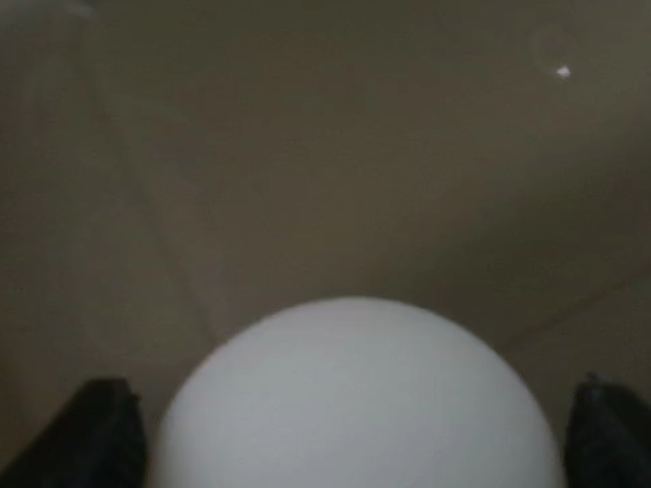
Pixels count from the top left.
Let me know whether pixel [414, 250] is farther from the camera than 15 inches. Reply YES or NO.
NO.
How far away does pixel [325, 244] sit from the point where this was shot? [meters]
0.217 meters.
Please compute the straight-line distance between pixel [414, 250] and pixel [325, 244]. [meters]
0.017 meters.
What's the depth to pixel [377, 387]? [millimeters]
106 millimeters.
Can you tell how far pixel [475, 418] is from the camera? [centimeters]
10.6 centimeters.
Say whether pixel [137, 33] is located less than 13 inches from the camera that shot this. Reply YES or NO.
YES.
